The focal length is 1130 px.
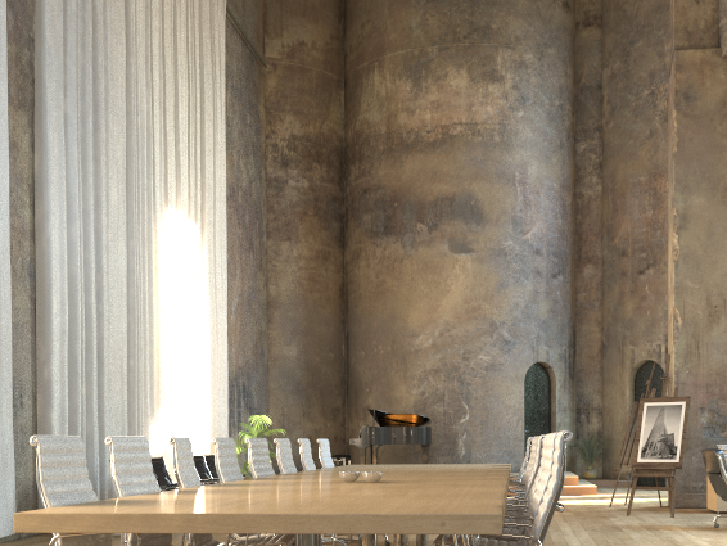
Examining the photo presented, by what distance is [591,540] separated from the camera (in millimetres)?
10890

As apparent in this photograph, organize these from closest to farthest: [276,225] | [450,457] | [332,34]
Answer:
[450,457] → [276,225] → [332,34]

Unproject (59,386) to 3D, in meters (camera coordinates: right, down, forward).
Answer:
(-3.36, 1.23, 12.42)

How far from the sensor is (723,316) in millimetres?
16206

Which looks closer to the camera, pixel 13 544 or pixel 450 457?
pixel 13 544

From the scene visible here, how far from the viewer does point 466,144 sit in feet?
77.7

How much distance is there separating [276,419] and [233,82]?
22.3 feet

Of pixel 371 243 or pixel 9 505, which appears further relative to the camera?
pixel 371 243

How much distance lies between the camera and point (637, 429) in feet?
48.4

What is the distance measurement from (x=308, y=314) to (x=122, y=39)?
33.3ft

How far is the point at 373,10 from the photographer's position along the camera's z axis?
24992 millimetres

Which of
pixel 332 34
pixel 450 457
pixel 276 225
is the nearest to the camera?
pixel 450 457

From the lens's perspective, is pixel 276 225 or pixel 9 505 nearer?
pixel 9 505

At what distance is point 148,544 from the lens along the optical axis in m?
5.00

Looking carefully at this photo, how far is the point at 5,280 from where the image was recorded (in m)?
11.3

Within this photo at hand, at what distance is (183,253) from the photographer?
56.4ft

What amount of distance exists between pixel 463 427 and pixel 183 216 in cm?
830

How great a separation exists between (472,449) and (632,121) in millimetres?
7511

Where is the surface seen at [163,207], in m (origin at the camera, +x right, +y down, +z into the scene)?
(-2.85, -0.91, 16.48)

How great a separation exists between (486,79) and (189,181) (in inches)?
324

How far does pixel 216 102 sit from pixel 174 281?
4183 mm

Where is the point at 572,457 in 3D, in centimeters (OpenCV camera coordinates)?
(450, 394, 2406)

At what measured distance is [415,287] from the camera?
23.5 metres
